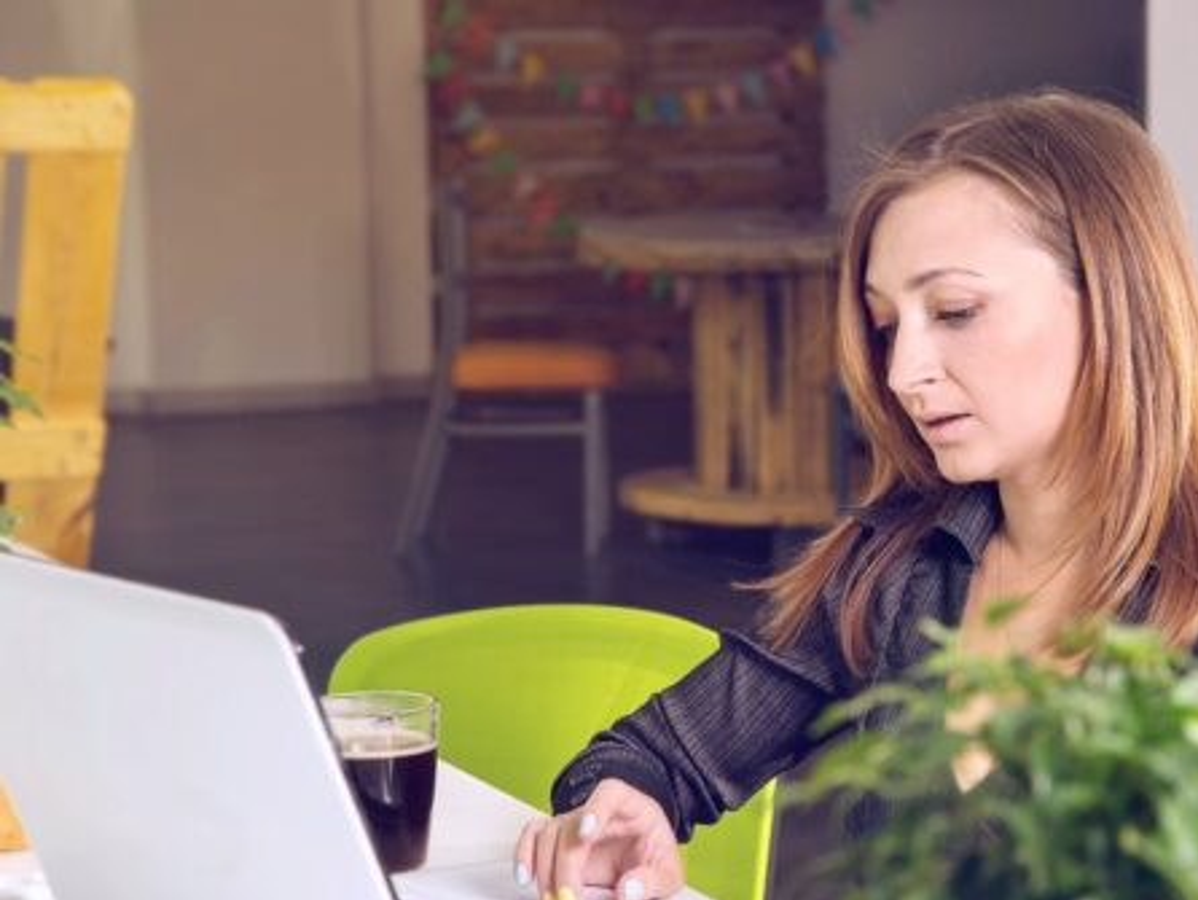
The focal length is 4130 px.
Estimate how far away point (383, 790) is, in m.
3.332
